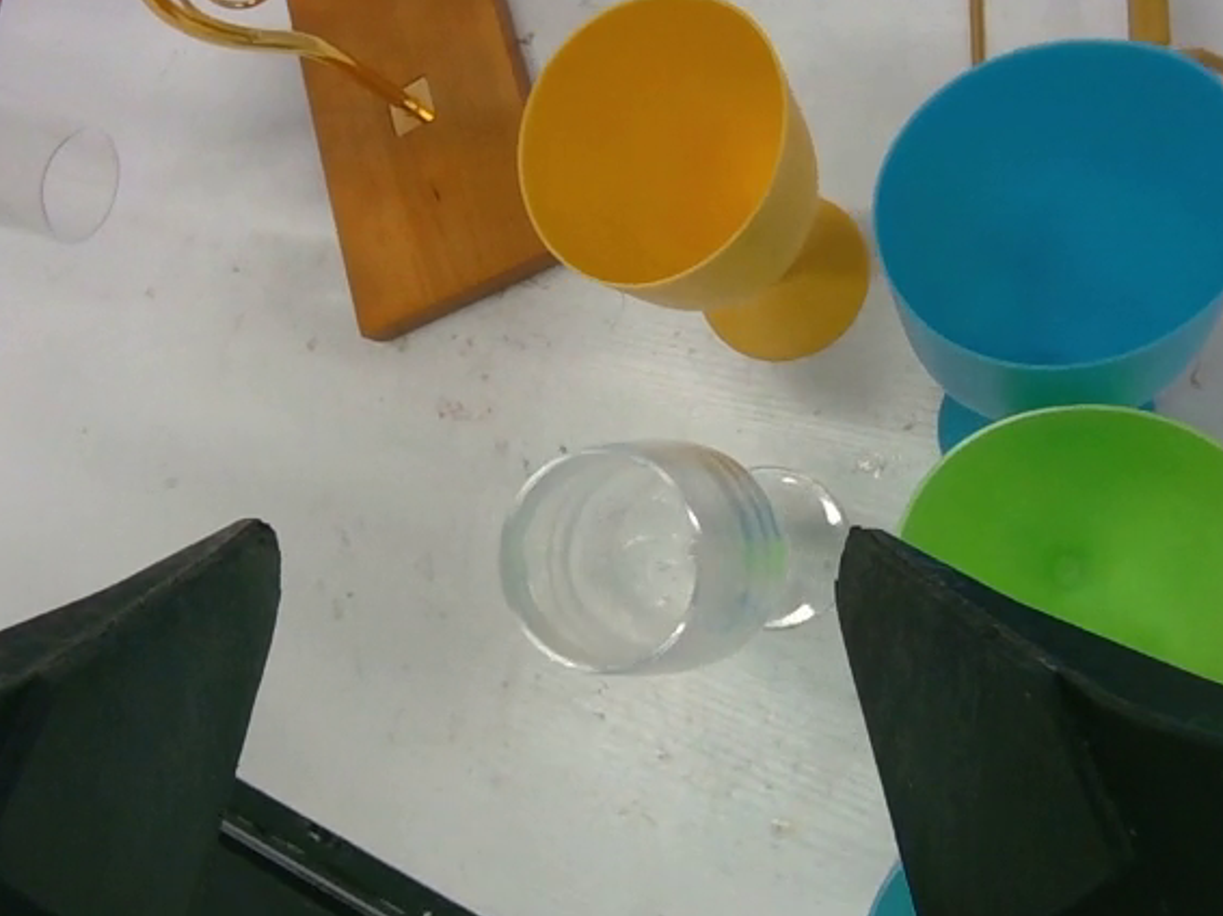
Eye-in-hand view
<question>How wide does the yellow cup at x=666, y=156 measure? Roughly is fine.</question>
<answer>0.08m.</answer>
